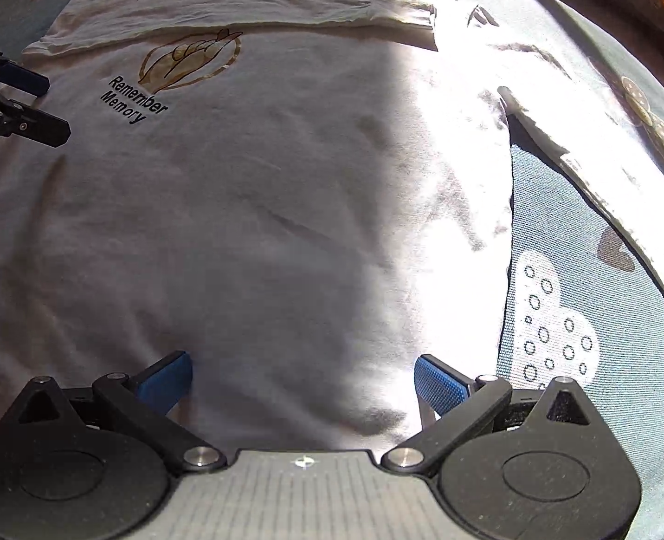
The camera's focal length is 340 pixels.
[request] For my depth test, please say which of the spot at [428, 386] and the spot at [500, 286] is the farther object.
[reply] The spot at [500, 286]
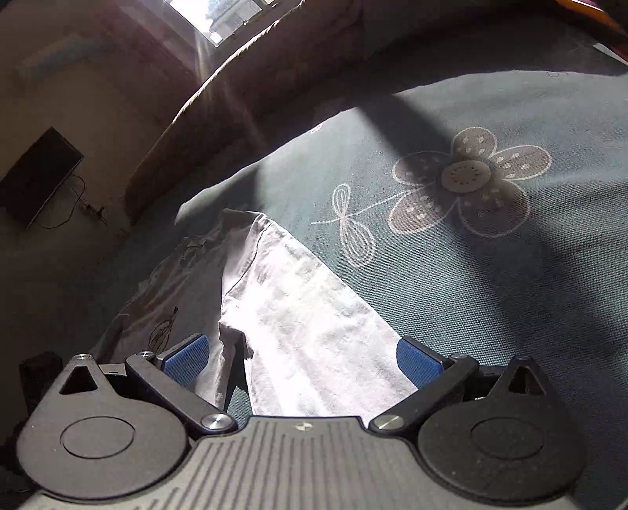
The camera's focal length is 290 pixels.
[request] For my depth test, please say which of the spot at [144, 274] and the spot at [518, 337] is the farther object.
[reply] The spot at [144, 274]
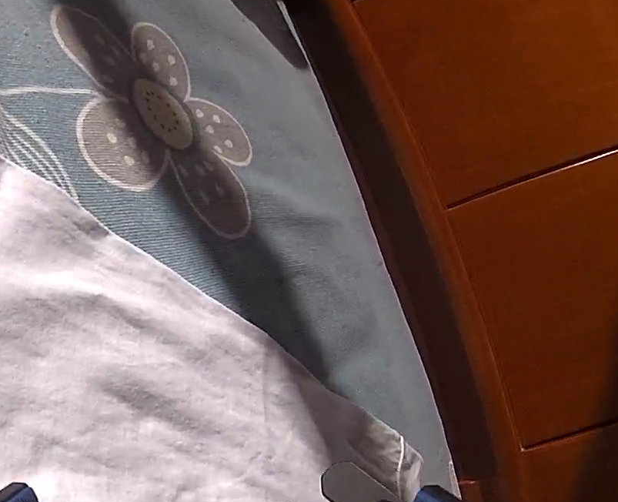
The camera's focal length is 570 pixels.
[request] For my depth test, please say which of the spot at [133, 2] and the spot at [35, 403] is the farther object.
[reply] The spot at [133, 2]
